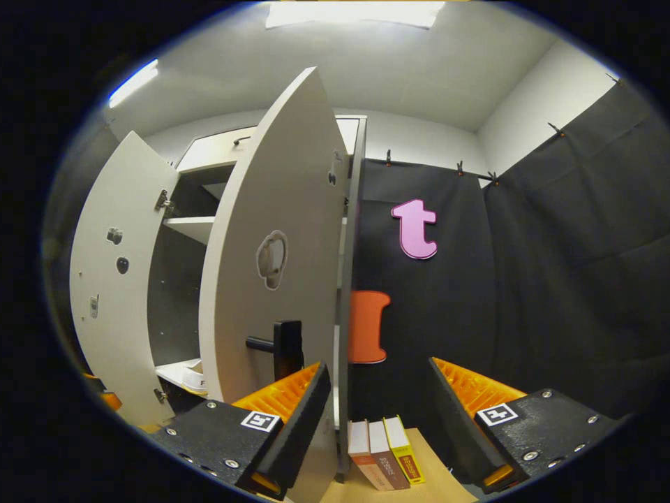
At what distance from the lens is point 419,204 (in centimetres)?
86.5

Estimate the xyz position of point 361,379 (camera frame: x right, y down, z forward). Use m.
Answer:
(0.078, 0.531, 0.686)

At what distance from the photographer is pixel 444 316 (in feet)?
2.301

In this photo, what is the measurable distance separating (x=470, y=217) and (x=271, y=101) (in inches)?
86.37

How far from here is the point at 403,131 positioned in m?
1.644

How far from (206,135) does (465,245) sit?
1.042 meters

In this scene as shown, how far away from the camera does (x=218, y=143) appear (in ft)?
1.623

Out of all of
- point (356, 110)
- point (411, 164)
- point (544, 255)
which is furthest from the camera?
point (356, 110)

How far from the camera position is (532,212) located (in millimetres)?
558

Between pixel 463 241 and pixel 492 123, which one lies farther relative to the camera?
pixel 492 123

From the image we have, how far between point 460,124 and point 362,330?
224.2 centimetres

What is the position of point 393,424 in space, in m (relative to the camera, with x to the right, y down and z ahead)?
(0.125, 0.512, 0.397)

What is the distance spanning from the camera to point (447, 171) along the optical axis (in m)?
0.931

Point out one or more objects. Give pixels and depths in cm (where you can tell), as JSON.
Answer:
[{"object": "black cloth wall", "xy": [553, 279], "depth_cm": 43.2}, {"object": "black door handle", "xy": [283, 347]}, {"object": "white shoe", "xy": [192, 377]}]

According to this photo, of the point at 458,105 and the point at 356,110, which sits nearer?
the point at 458,105

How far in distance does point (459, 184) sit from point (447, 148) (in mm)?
995

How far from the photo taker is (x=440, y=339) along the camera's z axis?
676 mm

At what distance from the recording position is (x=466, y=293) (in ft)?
2.328
